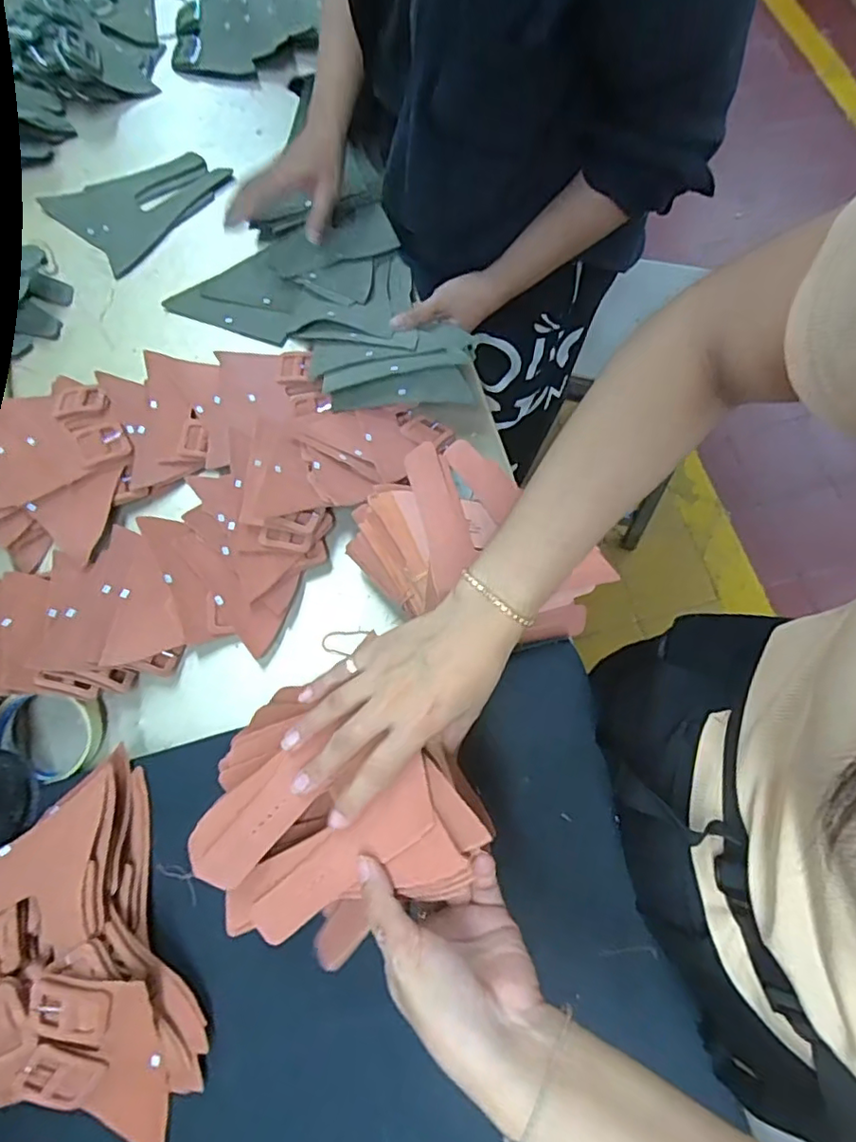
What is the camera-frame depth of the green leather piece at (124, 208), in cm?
77.7
